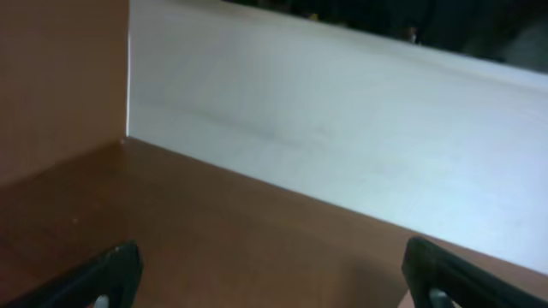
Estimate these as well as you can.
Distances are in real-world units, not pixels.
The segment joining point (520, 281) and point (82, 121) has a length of 0.995 metres.
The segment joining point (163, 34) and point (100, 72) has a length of 0.165 metres.
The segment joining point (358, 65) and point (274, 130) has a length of 0.230 metres.
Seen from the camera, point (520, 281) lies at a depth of 0.570 metres.
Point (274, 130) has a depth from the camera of 0.655 metres.
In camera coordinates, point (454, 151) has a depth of 0.573 metres.
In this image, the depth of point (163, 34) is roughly 0.640 metres.
